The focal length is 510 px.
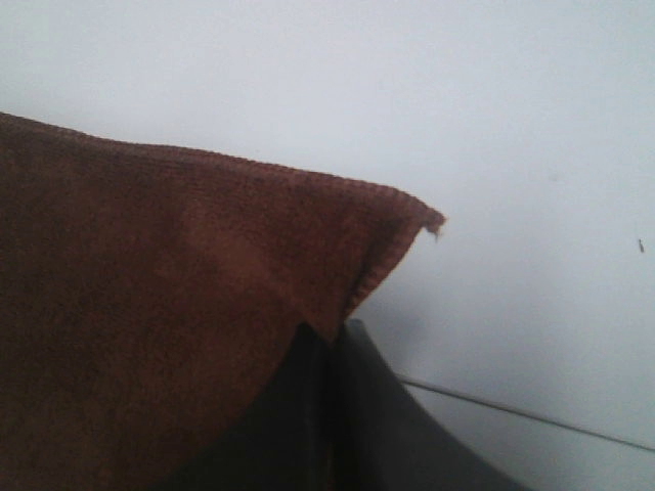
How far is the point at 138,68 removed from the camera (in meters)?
0.287

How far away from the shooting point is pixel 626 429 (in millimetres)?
210

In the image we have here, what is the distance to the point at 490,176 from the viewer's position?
0.273 m

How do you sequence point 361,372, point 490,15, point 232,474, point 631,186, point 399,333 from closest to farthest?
point 232,474 < point 361,372 < point 399,333 < point 631,186 < point 490,15

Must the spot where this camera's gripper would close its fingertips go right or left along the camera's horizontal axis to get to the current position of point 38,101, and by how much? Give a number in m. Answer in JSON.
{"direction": "left", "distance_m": 0.150}

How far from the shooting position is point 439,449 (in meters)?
0.069

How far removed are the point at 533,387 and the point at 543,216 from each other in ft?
0.293

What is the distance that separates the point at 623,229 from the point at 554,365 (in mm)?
89

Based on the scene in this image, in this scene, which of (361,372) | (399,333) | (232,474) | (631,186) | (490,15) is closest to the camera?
(232,474)

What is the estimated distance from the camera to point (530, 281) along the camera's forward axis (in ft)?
0.795

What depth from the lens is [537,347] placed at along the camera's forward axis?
0.226 m

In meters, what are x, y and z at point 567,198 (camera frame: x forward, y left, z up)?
(0.270, -0.126, 0.015)

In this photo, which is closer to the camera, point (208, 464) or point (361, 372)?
point (208, 464)

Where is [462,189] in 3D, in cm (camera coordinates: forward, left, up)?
(26.6, -7.0, 2.0)

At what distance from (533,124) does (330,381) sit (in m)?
0.240

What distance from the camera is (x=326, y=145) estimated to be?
0.893 ft

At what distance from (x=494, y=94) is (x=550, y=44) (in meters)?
0.066

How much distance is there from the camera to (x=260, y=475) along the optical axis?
0.062 meters

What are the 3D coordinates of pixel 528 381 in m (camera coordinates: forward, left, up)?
(0.218, -0.085, -0.065)

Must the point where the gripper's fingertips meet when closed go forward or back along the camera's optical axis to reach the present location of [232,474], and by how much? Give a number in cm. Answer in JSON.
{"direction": "back", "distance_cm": 5.8}

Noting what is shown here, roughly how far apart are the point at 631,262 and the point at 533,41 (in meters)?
0.159

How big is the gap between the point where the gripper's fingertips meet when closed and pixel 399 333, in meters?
0.109

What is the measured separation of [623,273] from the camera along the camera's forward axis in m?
0.250

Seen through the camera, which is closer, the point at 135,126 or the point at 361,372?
the point at 361,372

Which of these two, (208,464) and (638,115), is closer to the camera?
(208,464)

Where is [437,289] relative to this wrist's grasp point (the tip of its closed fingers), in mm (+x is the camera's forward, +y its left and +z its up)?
(115, -50, 3)
